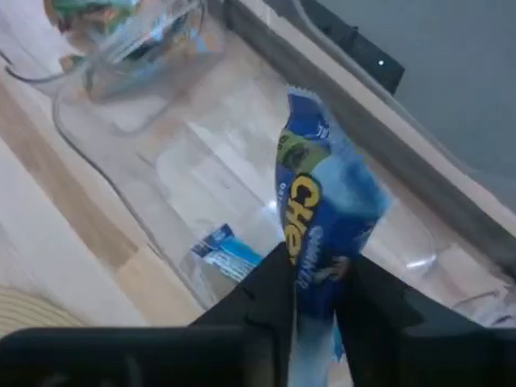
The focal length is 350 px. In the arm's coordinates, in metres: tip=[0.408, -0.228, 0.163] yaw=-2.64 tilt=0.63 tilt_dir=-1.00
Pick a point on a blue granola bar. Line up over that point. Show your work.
Blue granola bar: pixel (313, 216)
Where the gripper would land: (312, 254)
Offset right in the picture ≈ -0.002 m
Offset up in the picture ≈ 0.005 m
Picture right, in the arm's axes = (cos(yaw), sin(yaw)) = (cos(-2.64), sin(-2.64)) = (-0.877, -0.481)
Picture up, in the arm's axes = (-sin(yaw), cos(yaw)) = (0.481, -0.877)
Move = offset right × picture right + offset up × picture up = -0.002 × (-0.877, -0.481) + 0.005 × (0.481, -0.877) = (0.004, -0.003) m
Goal = tip + move = (0.408, -0.228) + (0.004, -0.003) = (0.412, -0.231) m
Distance to move = √(0.004² + (-0.003)²) = 0.005 m
Lined up before moving (within 0.02 m)? 0.005 < 0.02, so yes
